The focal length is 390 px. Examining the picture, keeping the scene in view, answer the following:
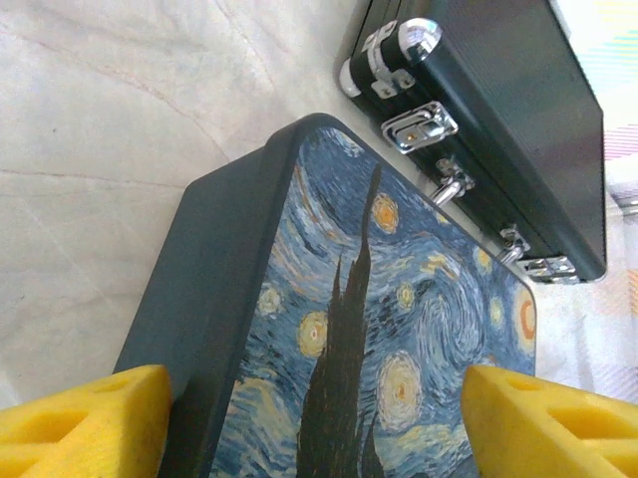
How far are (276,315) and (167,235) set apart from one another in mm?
84

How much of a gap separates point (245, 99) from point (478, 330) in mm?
151

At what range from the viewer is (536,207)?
0.277 m

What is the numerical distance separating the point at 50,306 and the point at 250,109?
123 mm

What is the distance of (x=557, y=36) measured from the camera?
339mm

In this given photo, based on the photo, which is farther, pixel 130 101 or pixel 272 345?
pixel 130 101

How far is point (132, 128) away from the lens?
0.155 m

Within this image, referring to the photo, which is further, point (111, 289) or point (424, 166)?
point (424, 166)

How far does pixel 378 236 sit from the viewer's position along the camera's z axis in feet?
0.405

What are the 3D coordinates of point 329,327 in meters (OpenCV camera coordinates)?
(0.004, 0.023, 0.105)

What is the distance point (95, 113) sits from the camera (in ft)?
0.483

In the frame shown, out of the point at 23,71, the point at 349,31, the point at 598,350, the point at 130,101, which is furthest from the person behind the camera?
the point at 598,350

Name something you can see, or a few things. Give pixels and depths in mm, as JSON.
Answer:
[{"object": "blue swirl-painted box", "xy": [399, 329], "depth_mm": 125}]

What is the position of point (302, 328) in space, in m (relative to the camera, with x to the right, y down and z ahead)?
(-0.003, 0.022, 0.098)

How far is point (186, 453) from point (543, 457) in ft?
0.217

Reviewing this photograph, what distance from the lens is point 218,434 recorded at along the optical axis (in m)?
0.079

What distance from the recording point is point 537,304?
39.9cm

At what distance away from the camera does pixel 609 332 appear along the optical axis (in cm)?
55.5
